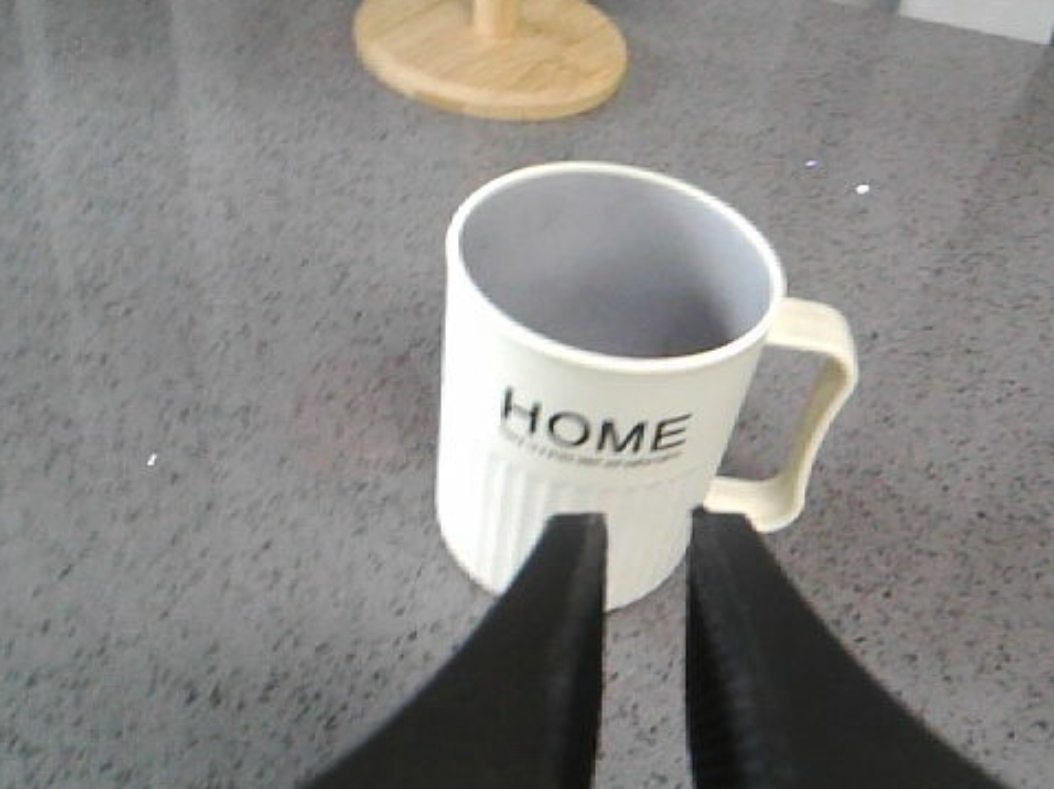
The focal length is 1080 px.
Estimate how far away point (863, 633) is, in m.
0.31
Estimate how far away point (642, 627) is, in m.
0.30
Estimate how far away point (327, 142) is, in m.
0.45
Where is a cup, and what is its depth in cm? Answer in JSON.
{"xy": [614, 298], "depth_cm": 31.8}
